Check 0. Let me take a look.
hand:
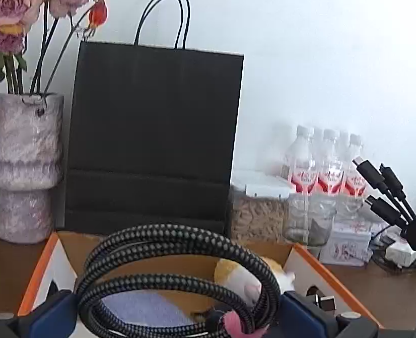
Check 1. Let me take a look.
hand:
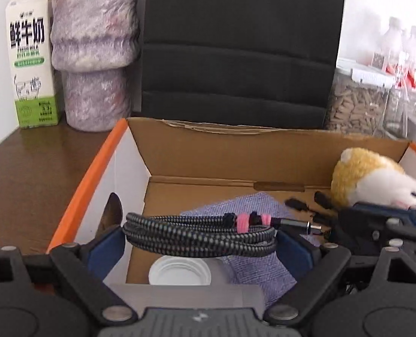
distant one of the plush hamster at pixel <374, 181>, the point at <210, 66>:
the point at <210, 66>
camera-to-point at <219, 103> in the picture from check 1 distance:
36.9 cm
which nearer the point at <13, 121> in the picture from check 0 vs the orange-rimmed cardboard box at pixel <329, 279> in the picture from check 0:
the orange-rimmed cardboard box at pixel <329, 279> in the picture from check 0
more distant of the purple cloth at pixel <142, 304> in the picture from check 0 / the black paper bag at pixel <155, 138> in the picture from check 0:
the black paper bag
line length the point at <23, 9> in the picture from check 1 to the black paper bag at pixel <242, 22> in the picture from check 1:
31.6 cm
